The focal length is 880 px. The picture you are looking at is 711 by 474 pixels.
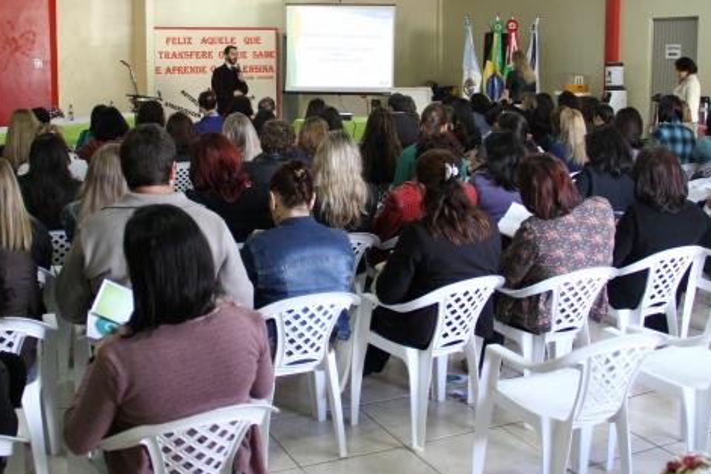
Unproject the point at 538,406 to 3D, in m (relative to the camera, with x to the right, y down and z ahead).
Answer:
(0.61, 0.56, 2.97)

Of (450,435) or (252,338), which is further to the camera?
(450,435)

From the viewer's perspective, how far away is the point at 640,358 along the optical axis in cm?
294

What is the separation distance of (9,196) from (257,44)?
11844 mm

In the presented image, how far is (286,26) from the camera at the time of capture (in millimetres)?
14390

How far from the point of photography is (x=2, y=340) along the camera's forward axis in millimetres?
2859

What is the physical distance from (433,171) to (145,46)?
9.87 m

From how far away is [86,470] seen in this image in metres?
2.47

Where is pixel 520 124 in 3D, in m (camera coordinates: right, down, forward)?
(1.10, -0.75, 5.86)

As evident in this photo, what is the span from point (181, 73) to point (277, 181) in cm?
1151

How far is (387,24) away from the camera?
13653mm

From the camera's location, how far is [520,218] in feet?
13.5

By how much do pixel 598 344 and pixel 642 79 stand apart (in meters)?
9.49

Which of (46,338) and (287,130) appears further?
(287,130)

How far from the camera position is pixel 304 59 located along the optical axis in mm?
13684

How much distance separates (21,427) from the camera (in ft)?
12.0

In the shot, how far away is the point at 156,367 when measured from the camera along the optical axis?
2.13 metres

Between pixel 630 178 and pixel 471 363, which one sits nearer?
pixel 471 363

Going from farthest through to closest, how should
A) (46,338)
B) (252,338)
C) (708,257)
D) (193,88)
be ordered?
(193,88) → (708,257) → (46,338) → (252,338)

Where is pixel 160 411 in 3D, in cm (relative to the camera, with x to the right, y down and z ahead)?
(-48, 43, 217)

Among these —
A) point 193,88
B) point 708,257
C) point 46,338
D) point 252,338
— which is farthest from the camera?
point 193,88

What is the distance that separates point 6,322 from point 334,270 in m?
1.22

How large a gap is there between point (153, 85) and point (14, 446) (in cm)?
1152
